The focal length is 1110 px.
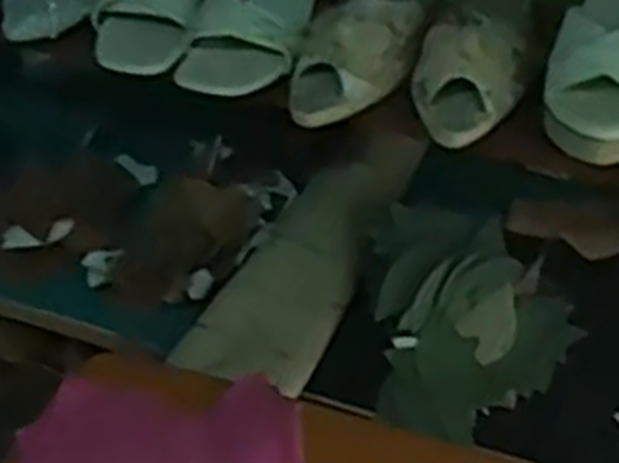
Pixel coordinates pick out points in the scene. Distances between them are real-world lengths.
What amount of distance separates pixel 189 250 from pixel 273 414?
257mm

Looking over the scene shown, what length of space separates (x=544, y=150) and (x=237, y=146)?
0.411 m

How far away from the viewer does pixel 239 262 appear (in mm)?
1071

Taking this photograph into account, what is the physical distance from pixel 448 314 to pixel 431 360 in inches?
1.79

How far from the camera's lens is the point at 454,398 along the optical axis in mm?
970

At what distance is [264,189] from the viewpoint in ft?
3.787

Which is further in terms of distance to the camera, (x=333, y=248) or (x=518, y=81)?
(x=333, y=248)

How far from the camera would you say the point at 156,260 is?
3.609ft

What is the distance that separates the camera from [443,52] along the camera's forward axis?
86.6 centimetres

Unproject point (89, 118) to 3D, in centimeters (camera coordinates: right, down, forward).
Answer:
(-24.8, -12.7, 126.8)

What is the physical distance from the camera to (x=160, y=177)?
1.223 meters

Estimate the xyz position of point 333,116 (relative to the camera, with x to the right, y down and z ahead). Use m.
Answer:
(0.019, -0.090, 0.884)

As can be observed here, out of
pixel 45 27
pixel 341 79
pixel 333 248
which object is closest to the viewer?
pixel 341 79

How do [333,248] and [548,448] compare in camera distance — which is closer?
[548,448]

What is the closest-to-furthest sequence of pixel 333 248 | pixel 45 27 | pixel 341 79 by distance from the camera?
pixel 341 79, pixel 45 27, pixel 333 248

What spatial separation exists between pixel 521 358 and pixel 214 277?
0.309 meters

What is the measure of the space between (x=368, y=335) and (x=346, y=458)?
17.1cm

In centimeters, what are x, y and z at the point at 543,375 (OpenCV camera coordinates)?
(21.0, 13.0, 98.9)

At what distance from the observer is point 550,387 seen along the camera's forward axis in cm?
98.5

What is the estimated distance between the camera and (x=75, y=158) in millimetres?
1232

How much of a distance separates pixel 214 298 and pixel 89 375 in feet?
0.628

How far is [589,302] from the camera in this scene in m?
1.042

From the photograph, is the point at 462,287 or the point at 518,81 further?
the point at 462,287
